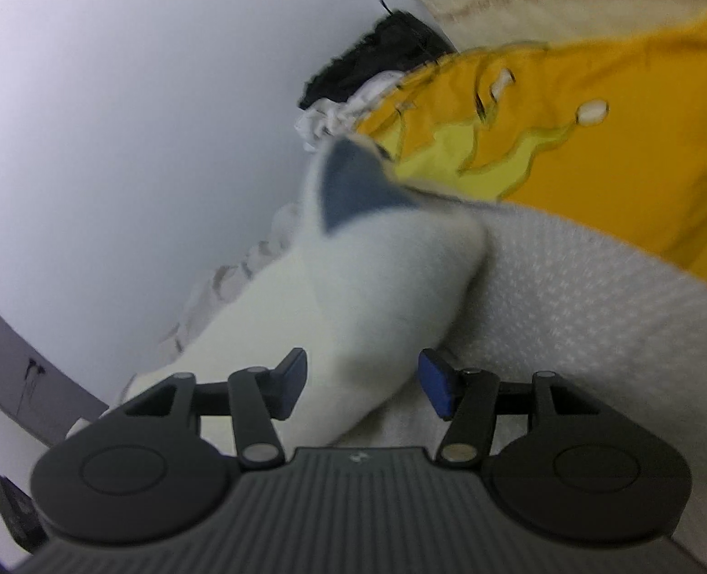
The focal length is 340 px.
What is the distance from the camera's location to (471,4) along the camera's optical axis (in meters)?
0.371

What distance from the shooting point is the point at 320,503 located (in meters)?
0.047

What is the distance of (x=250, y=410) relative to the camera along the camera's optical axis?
0.075m

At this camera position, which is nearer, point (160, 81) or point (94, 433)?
point (94, 433)

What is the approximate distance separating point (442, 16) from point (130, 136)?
95.4 centimetres

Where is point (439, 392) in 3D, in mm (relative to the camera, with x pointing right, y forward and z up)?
(26, 98, -32)

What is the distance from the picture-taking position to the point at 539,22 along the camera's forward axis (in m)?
0.290

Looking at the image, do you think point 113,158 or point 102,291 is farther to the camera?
point 102,291

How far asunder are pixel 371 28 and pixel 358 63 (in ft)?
0.673

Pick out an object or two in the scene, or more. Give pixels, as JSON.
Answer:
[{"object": "grey blanket", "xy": [583, 312]}, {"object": "yellow cloth", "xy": [583, 153]}]

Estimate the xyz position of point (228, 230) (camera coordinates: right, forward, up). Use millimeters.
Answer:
(-411, 1069, 187)

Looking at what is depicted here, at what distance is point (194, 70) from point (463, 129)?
3.016 feet

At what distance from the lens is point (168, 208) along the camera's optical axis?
3.249 ft

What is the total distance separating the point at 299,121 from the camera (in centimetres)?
88.6

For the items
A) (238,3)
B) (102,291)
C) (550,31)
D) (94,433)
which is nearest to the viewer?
(94,433)

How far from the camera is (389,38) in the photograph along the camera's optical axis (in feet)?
2.370

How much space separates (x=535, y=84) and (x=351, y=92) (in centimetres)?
66.5

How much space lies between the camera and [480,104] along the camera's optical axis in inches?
12.12
